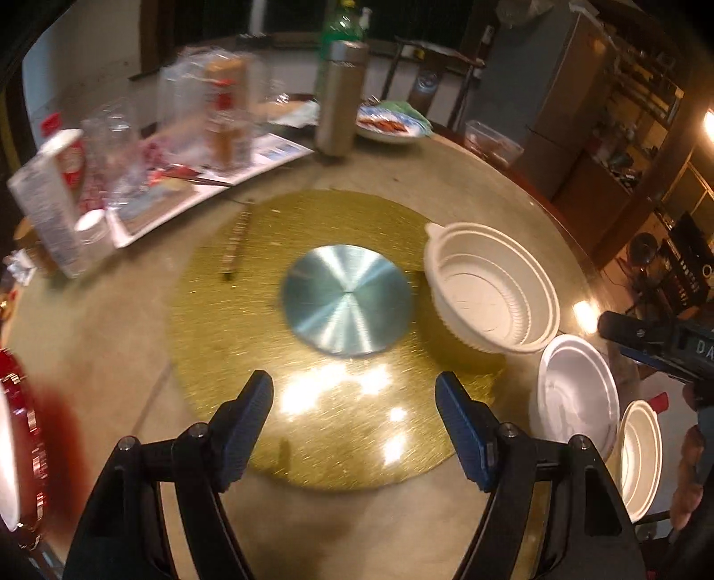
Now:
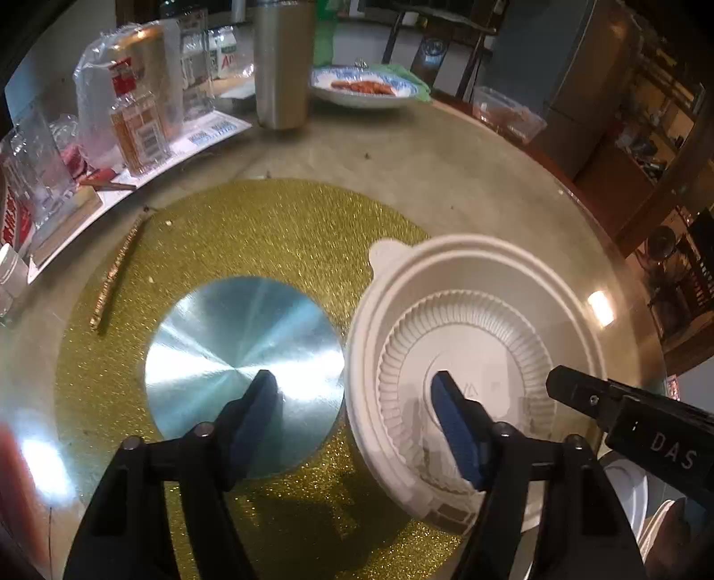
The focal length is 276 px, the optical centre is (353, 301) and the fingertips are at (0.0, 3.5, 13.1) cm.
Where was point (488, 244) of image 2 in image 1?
[485, 229]
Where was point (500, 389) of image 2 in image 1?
[500, 319]
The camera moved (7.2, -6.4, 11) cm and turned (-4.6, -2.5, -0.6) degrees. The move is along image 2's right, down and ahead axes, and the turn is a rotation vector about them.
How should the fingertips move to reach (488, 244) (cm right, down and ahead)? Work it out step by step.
Match in image 1: (485, 229)
Lens distortion: too large to triangulate
Estimated depth ~ 13.6 cm
Right of the camera ~ 7.4 cm
Down from the camera ~ -3.1 cm
From the fingertips = (right, down, depth) - fingertips = (7.4, -3.1, 13.6) - (0.0, 3.5, 13.1) = (7.4, -6.6, 0.5) cm
Between the fingers? no
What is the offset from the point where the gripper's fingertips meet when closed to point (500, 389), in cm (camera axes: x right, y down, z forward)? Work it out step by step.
Match in image 1: (500, 319)
Lens distortion: too large to triangulate
Estimated depth ~ 14.3 cm
Right of the camera ~ 8.8 cm
Down from the camera ~ 5.3 cm
From the fingertips = (right, down, depth) - fingertips = (8.8, 5.3, 14.3) - (0.0, 3.5, 13.1) = (8.8, 1.8, 1.2) cm
Between the fingers? no
